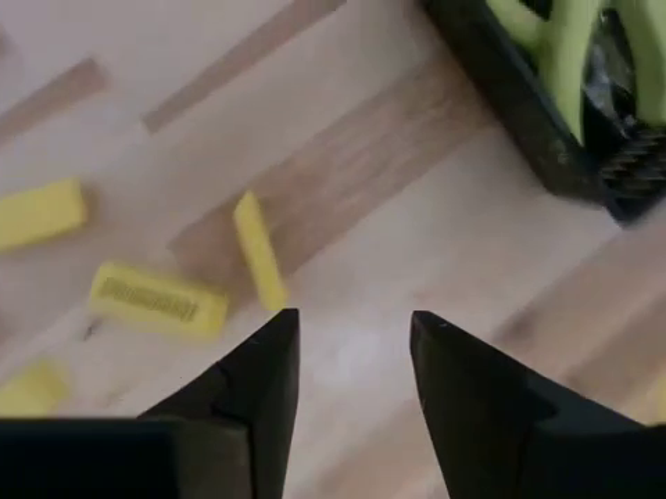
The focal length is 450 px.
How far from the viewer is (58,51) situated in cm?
19.3

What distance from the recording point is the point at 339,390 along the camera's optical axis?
221mm

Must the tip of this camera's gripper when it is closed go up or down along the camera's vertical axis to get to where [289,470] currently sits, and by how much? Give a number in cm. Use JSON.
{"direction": "down", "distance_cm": 8.9}

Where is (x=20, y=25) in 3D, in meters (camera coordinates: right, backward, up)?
(-0.137, -0.190, 0.098)

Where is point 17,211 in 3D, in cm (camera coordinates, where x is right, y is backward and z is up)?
(-13.3, -18.3, 1.6)

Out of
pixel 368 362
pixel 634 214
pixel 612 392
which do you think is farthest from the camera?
pixel 612 392

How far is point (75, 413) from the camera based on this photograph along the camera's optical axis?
0.655ft

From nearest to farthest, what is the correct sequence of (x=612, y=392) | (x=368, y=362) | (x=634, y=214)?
(x=634, y=214), (x=368, y=362), (x=612, y=392)

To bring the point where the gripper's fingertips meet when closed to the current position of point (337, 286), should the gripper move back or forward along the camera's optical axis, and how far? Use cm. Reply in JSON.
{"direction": "forward", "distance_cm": 11.0}

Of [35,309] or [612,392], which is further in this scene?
[612,392]

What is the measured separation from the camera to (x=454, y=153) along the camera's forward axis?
0.228 m

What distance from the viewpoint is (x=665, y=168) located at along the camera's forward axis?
0.197 metres

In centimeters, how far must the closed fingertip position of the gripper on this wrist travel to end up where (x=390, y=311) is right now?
11.8

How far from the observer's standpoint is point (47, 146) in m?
0.194

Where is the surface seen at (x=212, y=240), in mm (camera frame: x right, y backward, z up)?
(-56, -208, 4)

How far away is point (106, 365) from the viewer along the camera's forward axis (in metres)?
0.201

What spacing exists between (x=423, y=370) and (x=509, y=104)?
16.5cm

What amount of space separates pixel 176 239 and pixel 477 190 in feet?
0.489

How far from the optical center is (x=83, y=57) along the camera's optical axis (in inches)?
7.68

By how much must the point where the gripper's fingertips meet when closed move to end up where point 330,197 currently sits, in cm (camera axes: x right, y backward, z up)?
(-0.7, -10.8, 4.4)

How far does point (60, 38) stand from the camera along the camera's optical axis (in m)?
0.193

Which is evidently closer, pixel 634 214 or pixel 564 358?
pixel 634 214

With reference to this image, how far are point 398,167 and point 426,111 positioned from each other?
31mm

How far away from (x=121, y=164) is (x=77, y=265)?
50 mm

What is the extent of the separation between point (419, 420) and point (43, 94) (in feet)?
0.767

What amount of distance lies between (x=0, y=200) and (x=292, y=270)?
0.128 metres
